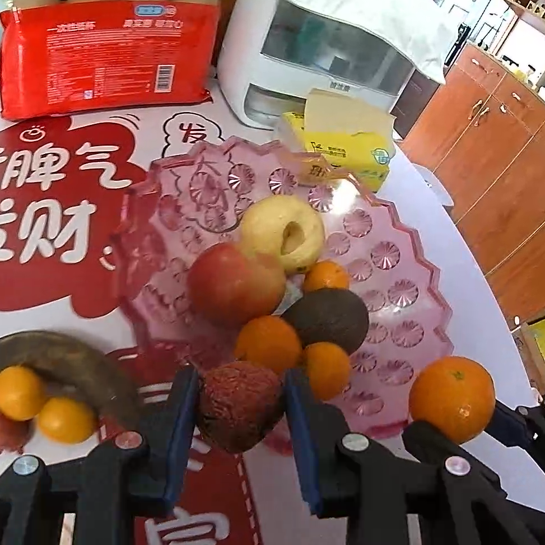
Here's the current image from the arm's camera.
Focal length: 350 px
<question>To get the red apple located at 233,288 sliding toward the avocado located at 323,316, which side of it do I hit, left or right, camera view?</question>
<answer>left</answer>
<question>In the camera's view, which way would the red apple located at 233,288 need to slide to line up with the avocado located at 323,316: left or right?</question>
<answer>right</answer>
